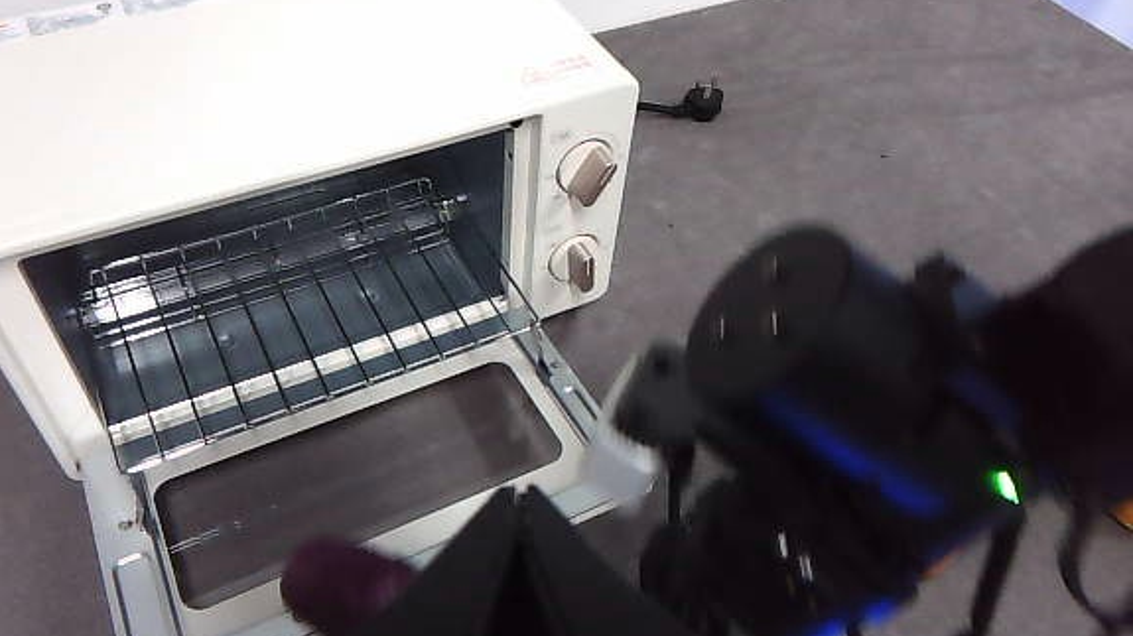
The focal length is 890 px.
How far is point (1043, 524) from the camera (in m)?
0.558
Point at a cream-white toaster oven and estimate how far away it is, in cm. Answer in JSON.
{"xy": [268, 217], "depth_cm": 64.8}
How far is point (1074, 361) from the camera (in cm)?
25.9
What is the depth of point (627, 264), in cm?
70.1
